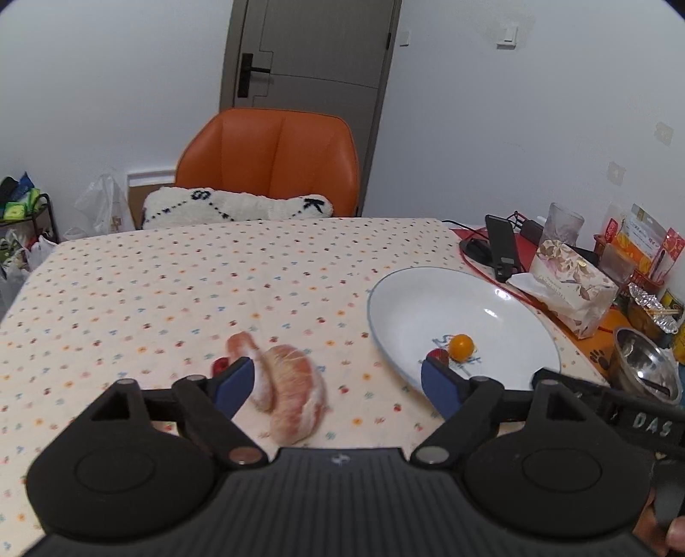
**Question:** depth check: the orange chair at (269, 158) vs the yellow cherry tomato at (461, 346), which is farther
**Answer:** The orange chair, it's more distant.

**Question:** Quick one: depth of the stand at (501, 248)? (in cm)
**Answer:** Close to 46.6 centimeters.

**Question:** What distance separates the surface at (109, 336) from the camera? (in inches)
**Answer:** I'd say 9.7 inches.

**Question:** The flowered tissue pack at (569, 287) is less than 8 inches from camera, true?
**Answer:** no

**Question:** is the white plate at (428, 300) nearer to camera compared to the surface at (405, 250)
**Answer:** yes

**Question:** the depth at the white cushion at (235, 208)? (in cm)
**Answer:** I'd say 69.3 centimeters.

